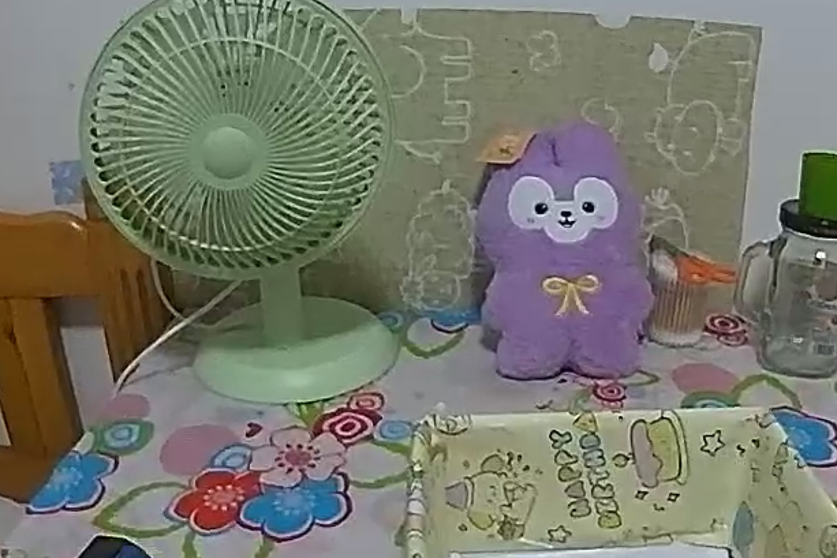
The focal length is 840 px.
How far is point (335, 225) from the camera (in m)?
0.587
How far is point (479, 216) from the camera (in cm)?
71.8
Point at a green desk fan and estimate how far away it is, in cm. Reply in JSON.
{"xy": [239, 98], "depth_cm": 51.1}
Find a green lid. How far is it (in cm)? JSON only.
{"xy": [824, 172], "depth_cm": 63.7}
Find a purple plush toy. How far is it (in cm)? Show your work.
Position in the image: (559, 216)
Endpoints: (554, 129), (571, 368)
Size in the image = √((571 - 554)² + (368 - 129)²) = 240 px
Physical size ≈ 21.3 cm
Distance = focal length × physical size / size in the image = 840 × 21.3 / 240 = 74.5 cm
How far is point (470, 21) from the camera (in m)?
0.718
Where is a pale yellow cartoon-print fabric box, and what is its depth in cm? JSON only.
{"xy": [725, 480], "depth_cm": 46.0}
